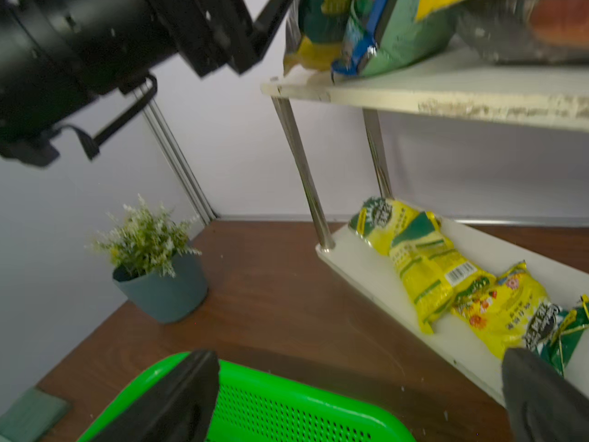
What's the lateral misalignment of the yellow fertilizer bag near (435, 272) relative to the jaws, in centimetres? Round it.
Right 12 cm
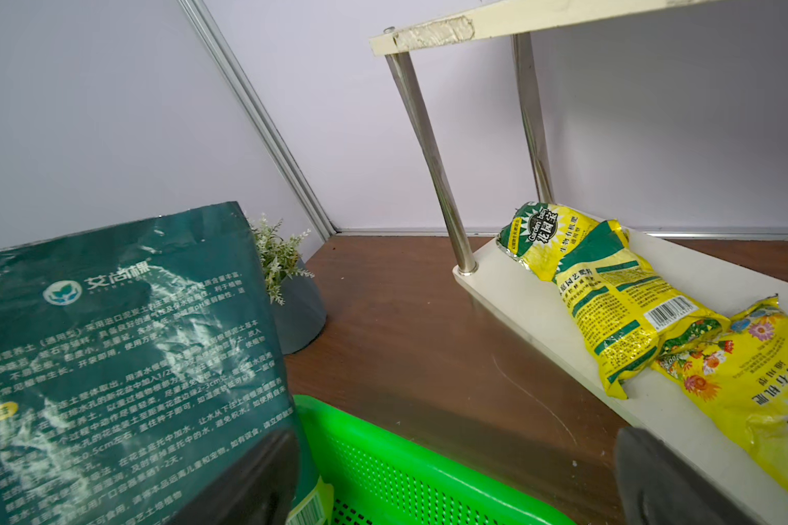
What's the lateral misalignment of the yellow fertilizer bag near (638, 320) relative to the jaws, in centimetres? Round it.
Right 17 cm
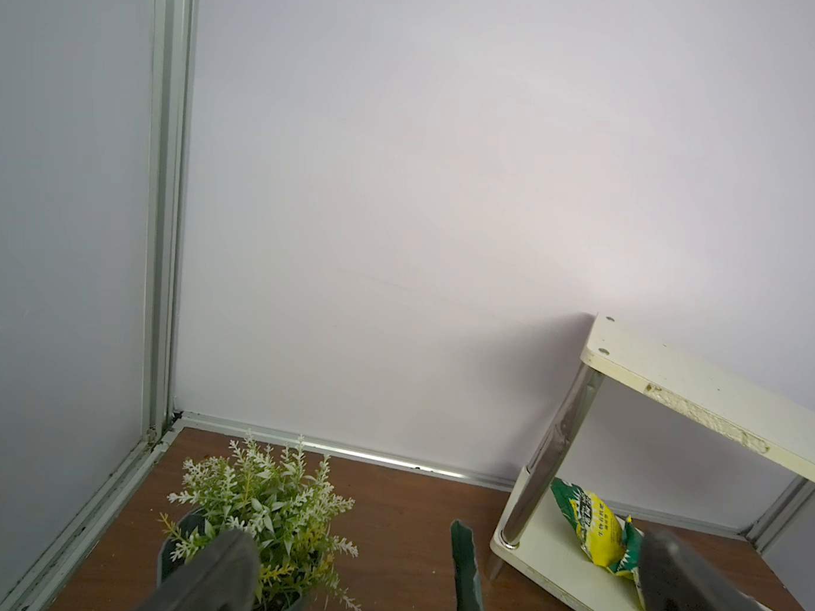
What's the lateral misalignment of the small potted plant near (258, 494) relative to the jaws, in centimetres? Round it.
Left 16 cm
